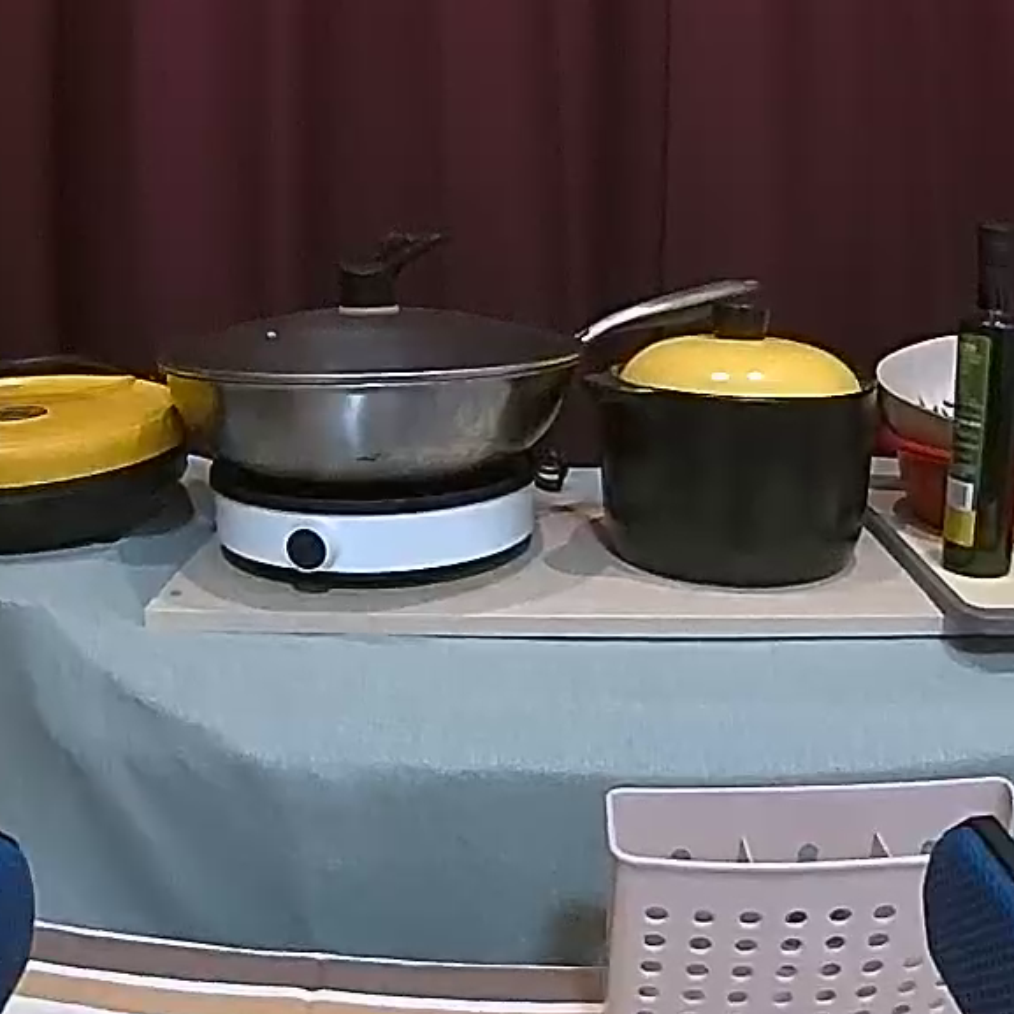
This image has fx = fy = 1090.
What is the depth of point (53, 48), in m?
1.074
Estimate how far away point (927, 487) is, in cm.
87.4
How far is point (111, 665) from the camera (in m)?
0.689
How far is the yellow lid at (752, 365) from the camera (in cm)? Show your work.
True size ≈ 17.1 cm
Edge pixels: (626, 362), (849, 369)
Size in the image = √((849 − 626)² + (369 − 362)²) = 223 px
Distance = focal length × true size / size in the image = 1090 × 17.1 / 223 = 83.6 cm
